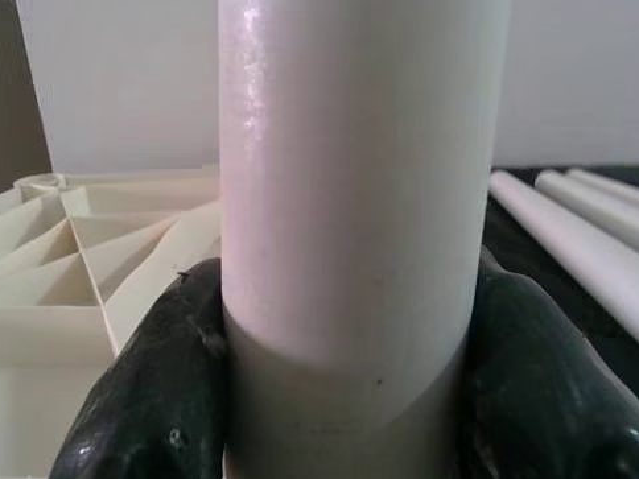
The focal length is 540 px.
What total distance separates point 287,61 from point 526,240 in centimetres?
41.0

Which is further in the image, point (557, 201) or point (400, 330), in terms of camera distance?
point (557, 201)

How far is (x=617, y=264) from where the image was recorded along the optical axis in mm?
336

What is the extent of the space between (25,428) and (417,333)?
21.0 centimetres

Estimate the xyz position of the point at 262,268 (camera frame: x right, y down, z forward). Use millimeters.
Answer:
(-7, 3, 65)

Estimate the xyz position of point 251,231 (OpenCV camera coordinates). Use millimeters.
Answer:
(-8, -1, 65)

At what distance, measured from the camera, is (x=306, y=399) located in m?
0.066

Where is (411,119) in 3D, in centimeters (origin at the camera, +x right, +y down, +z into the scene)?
(1.0, -1.3, 5.8)

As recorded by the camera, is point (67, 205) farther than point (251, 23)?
Yes

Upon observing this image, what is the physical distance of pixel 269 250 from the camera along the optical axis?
0.064 metres

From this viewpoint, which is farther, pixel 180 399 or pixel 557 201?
pixel 557 201

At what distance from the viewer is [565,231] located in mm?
403

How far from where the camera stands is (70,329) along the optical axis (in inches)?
10.18

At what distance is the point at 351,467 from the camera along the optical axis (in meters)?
0.069

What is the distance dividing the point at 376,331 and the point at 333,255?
10 millimetres

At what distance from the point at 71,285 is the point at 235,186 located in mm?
285

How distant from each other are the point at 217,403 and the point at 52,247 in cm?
36.1

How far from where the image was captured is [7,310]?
262 millimetres

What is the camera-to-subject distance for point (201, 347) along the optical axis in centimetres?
6.7

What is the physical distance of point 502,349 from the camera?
65 millimetres
